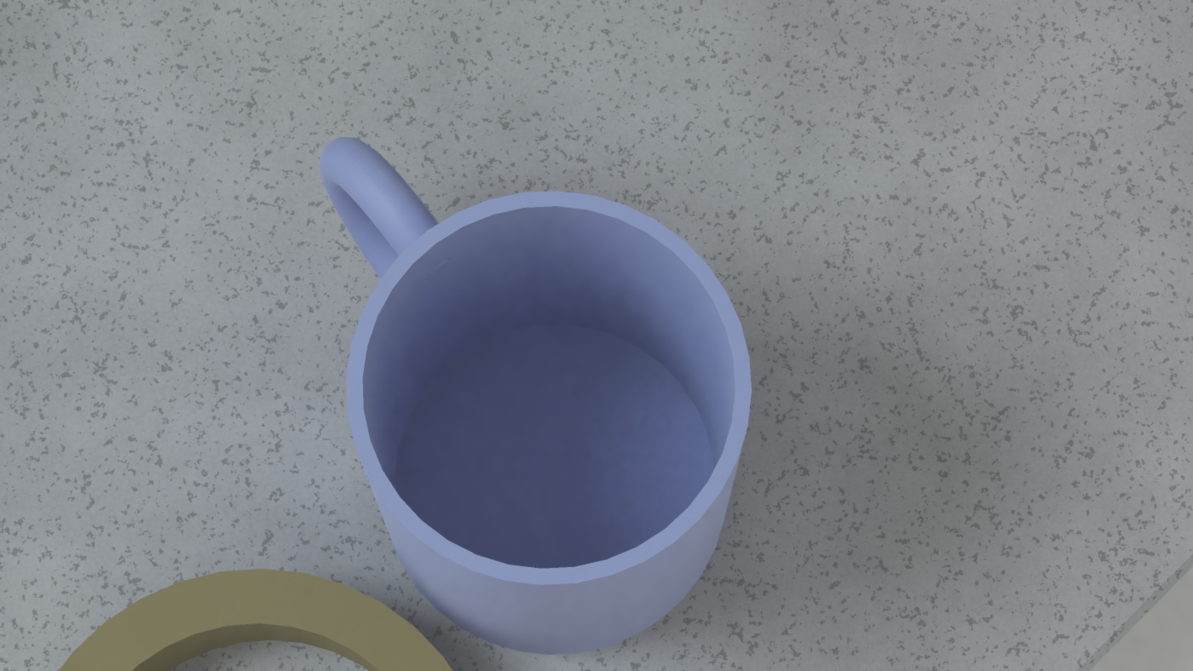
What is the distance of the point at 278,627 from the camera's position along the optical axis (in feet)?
1.884

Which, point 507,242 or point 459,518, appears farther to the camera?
point 459,518

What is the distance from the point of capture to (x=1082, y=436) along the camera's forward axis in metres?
0.606

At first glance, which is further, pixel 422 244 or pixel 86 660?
pixel 86 660

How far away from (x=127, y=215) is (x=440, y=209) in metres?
0.070

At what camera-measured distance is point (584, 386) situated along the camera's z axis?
0.605 metres

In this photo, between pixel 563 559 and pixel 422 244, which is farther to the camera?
pixel 563 559

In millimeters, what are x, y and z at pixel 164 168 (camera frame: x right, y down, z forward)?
(-96, -37, 621)

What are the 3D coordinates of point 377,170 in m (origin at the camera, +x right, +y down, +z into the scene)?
(-0.042, -0.032, 0.538)

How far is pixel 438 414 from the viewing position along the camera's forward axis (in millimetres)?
603

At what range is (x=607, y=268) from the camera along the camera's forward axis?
0.558 metres

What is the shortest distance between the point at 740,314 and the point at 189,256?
123 mm

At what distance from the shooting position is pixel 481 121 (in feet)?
2.047

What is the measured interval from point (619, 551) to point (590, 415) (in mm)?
31

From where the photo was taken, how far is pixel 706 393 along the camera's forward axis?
0.579 metres

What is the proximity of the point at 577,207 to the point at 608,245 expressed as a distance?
2.1cm

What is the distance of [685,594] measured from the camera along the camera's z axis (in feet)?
1.952

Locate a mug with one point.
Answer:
(540, 405)
